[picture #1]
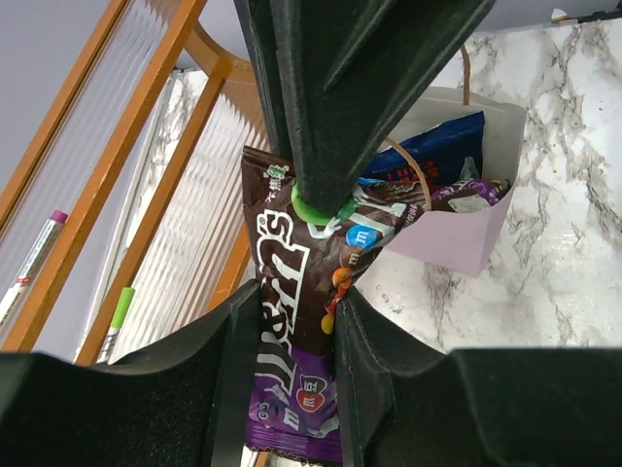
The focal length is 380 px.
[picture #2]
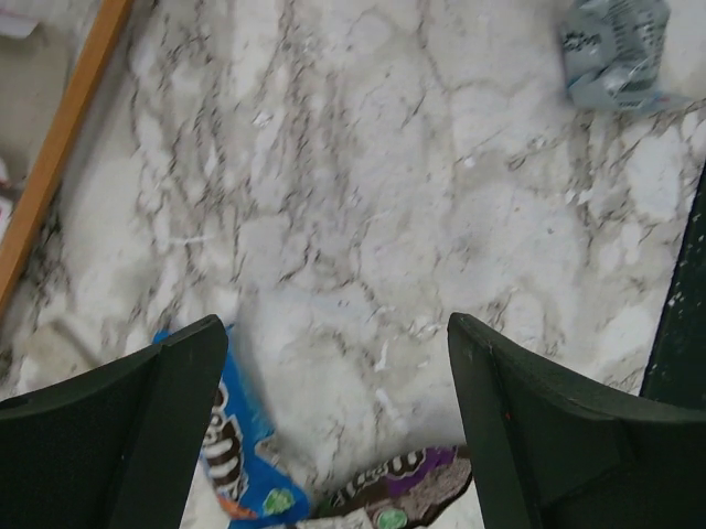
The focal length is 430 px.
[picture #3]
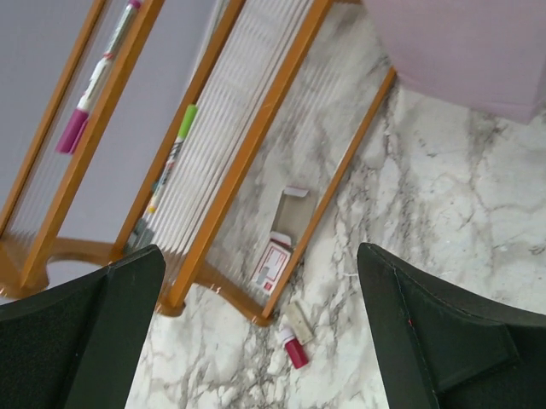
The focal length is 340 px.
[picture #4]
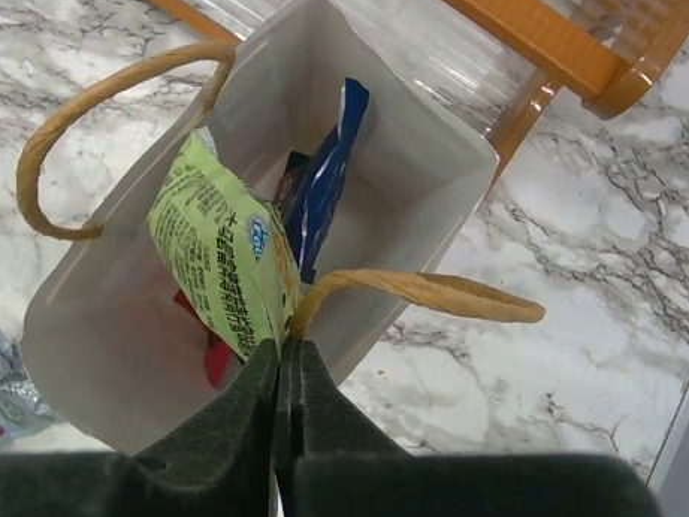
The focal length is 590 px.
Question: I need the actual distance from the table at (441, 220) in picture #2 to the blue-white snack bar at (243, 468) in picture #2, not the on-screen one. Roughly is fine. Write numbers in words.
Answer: Seven inches.

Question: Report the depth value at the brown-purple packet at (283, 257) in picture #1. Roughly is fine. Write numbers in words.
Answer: Five inches.

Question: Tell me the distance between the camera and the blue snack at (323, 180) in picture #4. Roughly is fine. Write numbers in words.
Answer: Nine inches.

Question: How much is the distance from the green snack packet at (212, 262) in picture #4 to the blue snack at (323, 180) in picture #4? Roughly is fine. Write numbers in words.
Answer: Four inches.

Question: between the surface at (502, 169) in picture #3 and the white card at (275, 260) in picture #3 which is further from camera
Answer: The white card at (275, 260) in picture #3.

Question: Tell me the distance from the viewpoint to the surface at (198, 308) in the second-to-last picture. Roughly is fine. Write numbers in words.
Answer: Twenty-two inches.

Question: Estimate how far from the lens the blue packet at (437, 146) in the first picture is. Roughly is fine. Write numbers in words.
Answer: Thirteen inches.

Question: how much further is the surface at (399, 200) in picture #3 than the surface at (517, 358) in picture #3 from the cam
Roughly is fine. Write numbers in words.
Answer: Fourteen inches.

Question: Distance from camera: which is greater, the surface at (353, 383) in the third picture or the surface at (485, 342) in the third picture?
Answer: The surface at (353, 383) in the third picture.

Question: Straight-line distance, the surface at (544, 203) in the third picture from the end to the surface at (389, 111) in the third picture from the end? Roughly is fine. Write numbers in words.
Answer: Four inches.

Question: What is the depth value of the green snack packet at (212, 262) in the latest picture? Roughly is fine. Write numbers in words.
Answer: Six inches.

